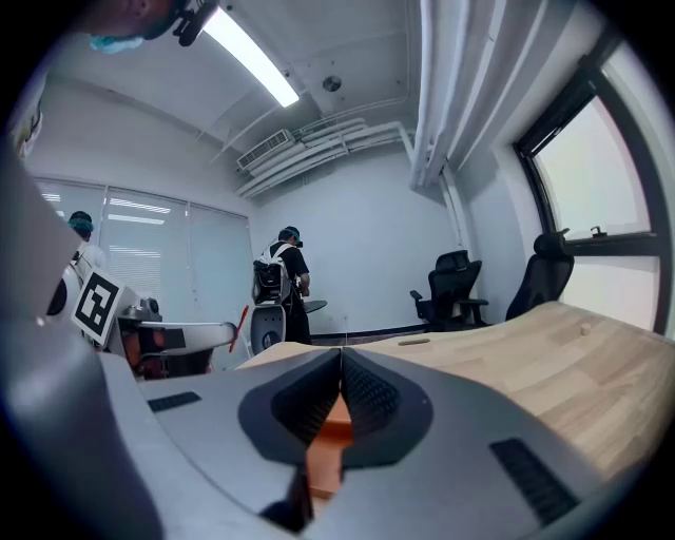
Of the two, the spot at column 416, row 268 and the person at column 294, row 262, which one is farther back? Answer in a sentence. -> Out of the spot at column 416, row 268 and the person at column 294, row 262, the one further from the camera is the spot at column 416, row 268.
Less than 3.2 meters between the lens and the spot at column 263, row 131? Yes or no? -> yes
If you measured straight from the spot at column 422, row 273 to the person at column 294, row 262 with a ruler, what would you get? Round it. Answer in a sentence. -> The vector from the spot at column 422, row 273 to the person at column 294, row 262 has a length of 1.6 meters.
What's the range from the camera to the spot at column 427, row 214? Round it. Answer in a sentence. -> The depth of the spot at column 427, row 214 is 1.9 meters.
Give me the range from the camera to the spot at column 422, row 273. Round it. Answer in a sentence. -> The distance from the camera to the spot at column 422, row 273 comes out to 1.9 meters.
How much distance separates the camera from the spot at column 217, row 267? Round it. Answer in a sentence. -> The distance from the camera to the spot at column 217, row 267 comes out to 1.9 meters.
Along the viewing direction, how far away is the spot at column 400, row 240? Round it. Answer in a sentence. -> The spot at column 400, row 240 lies at roughly 2.0 meters from the camera.
